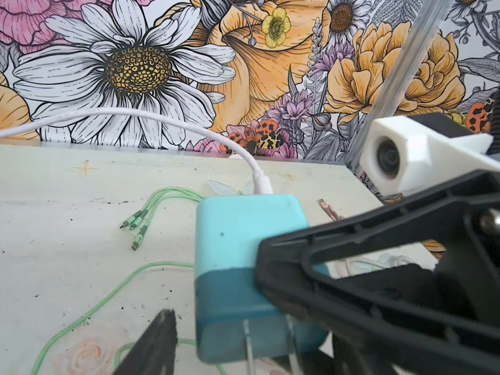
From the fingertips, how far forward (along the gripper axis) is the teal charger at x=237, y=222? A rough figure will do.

I'd say 2 centimeters.

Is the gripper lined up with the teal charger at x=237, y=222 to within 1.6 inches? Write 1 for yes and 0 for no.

1

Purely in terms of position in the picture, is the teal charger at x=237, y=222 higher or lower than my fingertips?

The teal charger at x=237, y=222 is higher in the picture.

